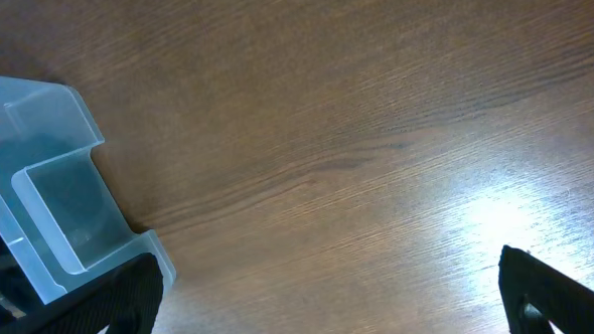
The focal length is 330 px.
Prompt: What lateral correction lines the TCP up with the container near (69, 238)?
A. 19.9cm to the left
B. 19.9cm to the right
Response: A. 19.9cm to the left

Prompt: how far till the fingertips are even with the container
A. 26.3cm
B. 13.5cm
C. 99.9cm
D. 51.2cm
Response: B. 13.5cm

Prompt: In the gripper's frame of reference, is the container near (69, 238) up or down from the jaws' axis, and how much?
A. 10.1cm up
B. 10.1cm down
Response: B. 10.1cm down

